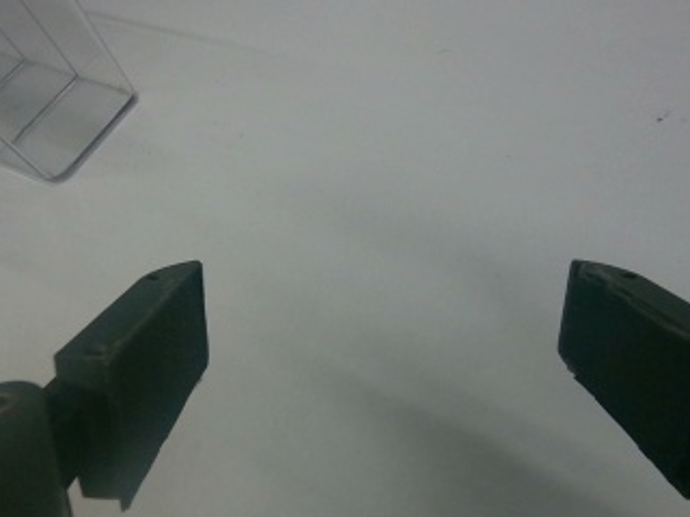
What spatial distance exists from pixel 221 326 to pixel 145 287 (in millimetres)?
77

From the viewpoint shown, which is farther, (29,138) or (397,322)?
(29,138)

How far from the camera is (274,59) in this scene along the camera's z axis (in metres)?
0.222

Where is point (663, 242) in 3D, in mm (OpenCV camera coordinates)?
(100, -5, 148)

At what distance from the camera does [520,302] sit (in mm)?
146

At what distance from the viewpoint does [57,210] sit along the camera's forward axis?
7.68 inches

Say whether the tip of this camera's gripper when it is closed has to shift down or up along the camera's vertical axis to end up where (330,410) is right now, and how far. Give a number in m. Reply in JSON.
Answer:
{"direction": "down", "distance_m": 0.039}

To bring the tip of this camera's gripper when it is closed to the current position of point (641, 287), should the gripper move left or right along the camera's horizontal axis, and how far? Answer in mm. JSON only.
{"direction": "right", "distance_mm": 43}

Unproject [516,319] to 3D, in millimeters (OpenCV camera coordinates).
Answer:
(52, 19, 144)

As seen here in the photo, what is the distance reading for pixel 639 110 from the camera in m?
0.174

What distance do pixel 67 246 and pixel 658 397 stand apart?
19.6 centimetres

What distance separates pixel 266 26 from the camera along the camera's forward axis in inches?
9.28

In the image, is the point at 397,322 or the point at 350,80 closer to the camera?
the point at 397,322

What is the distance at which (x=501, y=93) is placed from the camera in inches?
7.44

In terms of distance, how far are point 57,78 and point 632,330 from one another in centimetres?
27.3

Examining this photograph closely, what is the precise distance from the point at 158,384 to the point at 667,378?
7.8 centimetres

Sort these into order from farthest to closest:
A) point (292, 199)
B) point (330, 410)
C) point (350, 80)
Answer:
point (350, 80), point (292, 199), point (330, 410)

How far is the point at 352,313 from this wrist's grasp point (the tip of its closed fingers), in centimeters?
4.2

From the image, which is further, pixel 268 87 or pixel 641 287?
pixel 268 87

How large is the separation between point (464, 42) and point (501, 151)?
0.065m

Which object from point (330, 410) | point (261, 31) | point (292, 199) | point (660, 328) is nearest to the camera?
point (660, 328)

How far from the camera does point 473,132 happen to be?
18.1 cm

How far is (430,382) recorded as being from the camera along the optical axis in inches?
5.44

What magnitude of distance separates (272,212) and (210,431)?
8.0cm

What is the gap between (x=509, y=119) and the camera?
18.2 cm

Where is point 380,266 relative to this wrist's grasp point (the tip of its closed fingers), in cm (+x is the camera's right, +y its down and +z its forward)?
(0.4, -0.4, 4.7)

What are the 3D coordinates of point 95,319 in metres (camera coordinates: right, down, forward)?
(-0.038, 0.009, 0.071)
